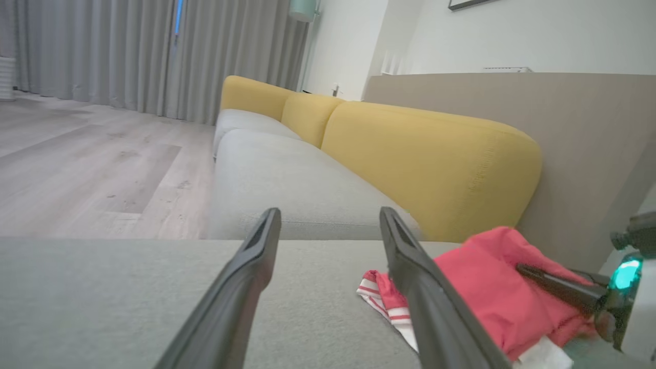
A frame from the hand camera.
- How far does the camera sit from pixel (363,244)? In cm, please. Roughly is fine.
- 45 centimeters.
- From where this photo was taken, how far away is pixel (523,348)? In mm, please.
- 223 millimeters.
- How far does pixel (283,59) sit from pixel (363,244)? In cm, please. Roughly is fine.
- 351 centimeters.
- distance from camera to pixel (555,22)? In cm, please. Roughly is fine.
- 101 centimeters.
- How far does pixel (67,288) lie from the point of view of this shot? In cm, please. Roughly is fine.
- 21 centimeters.
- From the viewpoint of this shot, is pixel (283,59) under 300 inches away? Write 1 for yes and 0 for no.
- 1
